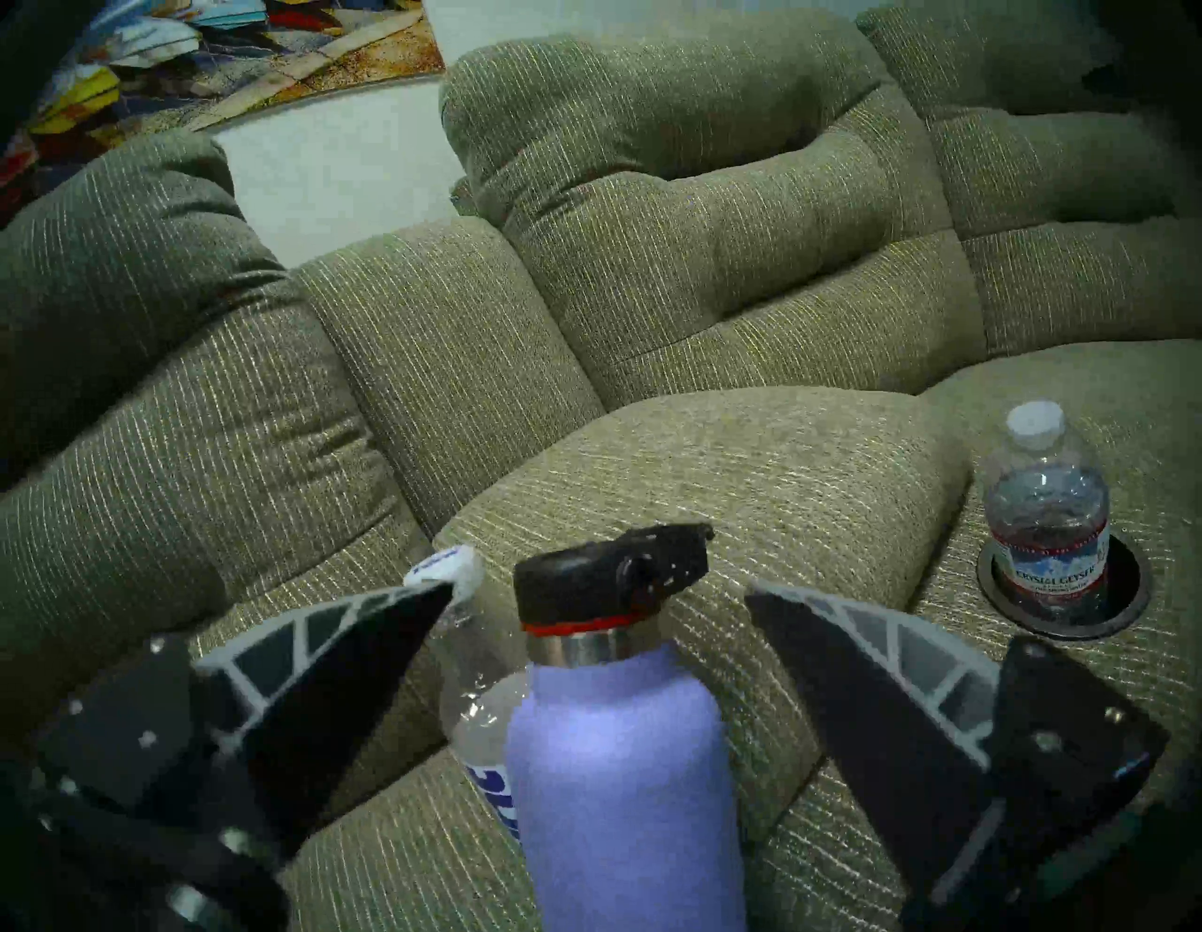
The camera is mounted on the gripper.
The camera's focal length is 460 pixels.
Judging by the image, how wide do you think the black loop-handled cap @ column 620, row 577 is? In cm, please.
2.3 cm.
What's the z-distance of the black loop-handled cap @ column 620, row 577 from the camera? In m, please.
0.132 m.
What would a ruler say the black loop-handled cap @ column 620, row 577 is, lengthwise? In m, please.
0.066 m.
